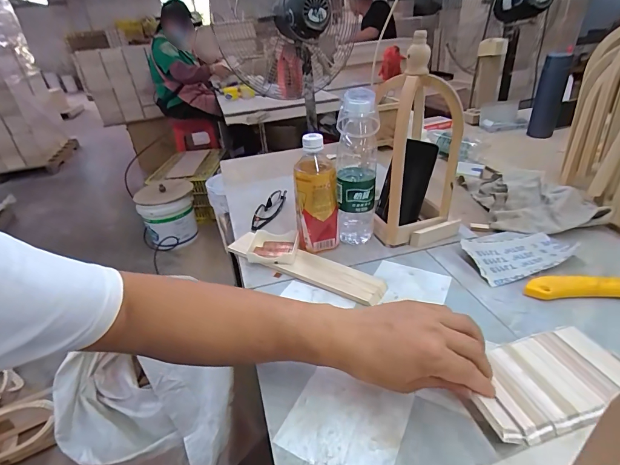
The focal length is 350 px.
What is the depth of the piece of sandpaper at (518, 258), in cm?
54.3
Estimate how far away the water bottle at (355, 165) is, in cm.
54.8
